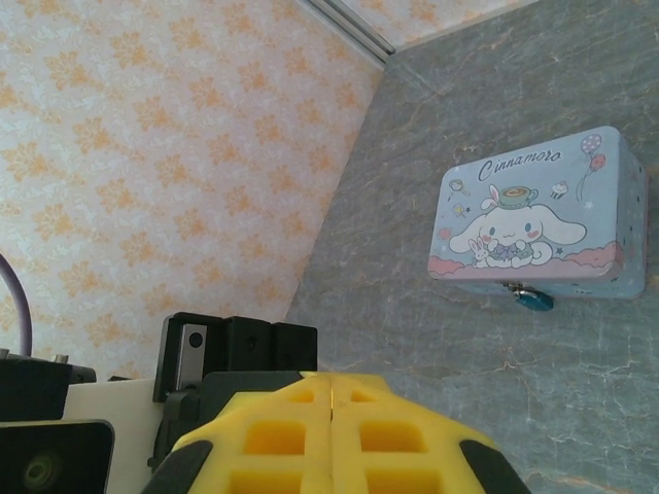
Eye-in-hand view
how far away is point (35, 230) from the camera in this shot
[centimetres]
58.4

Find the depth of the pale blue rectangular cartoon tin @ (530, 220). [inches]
13.8

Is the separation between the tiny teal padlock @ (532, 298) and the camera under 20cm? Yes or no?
no

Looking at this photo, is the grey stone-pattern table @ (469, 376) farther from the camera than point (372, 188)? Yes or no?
no

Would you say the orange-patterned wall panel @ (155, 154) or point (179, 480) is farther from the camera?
orange-patterned wall panel @ (155, 154)

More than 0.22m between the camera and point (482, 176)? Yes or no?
yes

